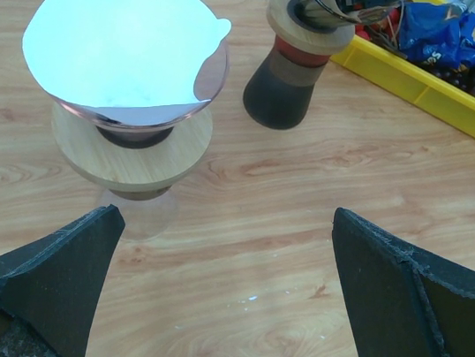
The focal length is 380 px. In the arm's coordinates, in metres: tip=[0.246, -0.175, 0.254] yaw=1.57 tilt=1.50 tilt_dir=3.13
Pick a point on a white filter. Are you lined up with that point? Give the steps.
White filter: pixel (124, 34)
Where the gripper would land if lowered straight down: (166, 341)
Error right in the picture: about -0.056 m
Error up in the picture: about 0.116 m
Picture right, in the arm's axes = (cos(yaw), sin(yaw)) = (cos(1.57), sin(1.57)) = (0.001, 1.000)
Picture up, in the arm's axes = (-sin(yaw), cos(yaw)) = (-1.000, 0.001)
Move = error right * picture right + error up * picture up = -0.056 * (0.001, 1.000) + 0.116 * (-1.000, 0.001) = (-0.116, -0.056) m
Target = tip + move = (0.246, -0.175) + (-0.116, -0.056) = (0.130, -0.231) m
Length of the move = sqrt((-0.116)^2 + (-0.056)^2) = 0.129 m
Lined up (within 0.02 m)? 0.129 >= 0.02, so no
